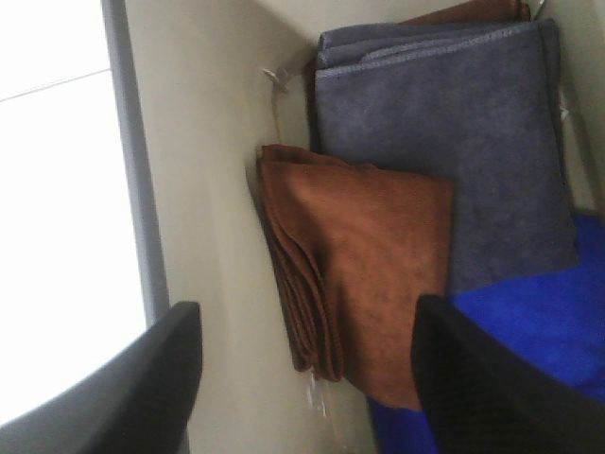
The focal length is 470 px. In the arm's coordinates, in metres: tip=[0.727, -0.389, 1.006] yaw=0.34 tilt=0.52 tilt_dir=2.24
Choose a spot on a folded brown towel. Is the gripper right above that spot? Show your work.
Folded brown towel: at (364, 279)
Spot straight below the gripper: (348, 296)
Error right in the picture ~ 0.011 m
Error up in the picture ~ 0.011 m
Picture right, in the arm's axes = (cos(yaw), sin(yaw)) = (cos(0.34), sin(0.34)) = (0.943, 0.333)
Picture up, in the arm's axes = (-sin(yaw), cos(yaw)) = (-0.333, 0.943)
Move = error right * picture right + error up * picture up = 0.011 * (0.943, 0.333) + 0.011 * (-0.333, 0.943) = (0.007, 0.014) m
Target = tip + move = (0.727, -0.389) + (0.007, 0.014) = (0.734, -0.375) m
Distance to move = sqrt(0.007**2 + 0.014**2) = 0.016 m
Lined up (within 0.02 m)? 0.016 < 0.02, so yes
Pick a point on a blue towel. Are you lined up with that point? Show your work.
Blue towel: at (528, 341)
Spot straight below the gripper: (348, 296)
Error right in the picture ~ 0.118 m
Error up in the picture ~ -0.030 m
Picture right, in the arm's axes = (cos(yaw), sin(yaw)) = (cos(0.34), sin(0.34)) = (0.943, 0.333)
Picture up, in the arm's axes = (-sin(yaw), cos(yaw)) = (-0.333, 0.943)
Move = error right * picture right + error up * picture up = 0.118 * (0.943, 0.333) + (-0.030) * (-0.333, 0.943) = (0.121, 0.011) m
Target = tip + move = (0.727, -0.389) + (0.121, 0.011) = (0.848, -0.378) m
Distance to move = sqrt(0.121**2 + 0.011**2) = 0.121 m
Lined up (within 0.02 m)? 0.121 >= 0.02, so no
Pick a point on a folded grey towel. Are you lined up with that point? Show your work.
Folded grey towel: at (444, 124)
Spot straight below the gripper: (348, 296)
Error right in the picture ~ 0.066 m
Error up in the picture ~ 0.117 m
Picture right, in the arm's axes = (cos(yaw), sin(yaw)) = (cos(0.34), sin(0.34)) = (0.943, 0.333)
Picture up, in the arm's axes = (-sin(yaw), cos(yaw)) = (-0.333, 0.943)
Move = error right * picture right + error up * picture up = 0.066 * (0.943, 0.333) + 0.117 * (-0.333, 0.943) = (0.023, 0.132) m
Target = tip + move = (0.727, -0.389) + (0.023, 0.132) = (0.750, -0.257) m
Distance to move = sqrt(0.023**2 + 0.132**2) = 0.134 m
Lined up (within 0.02 m)? 0.134 >= 0.02, so no
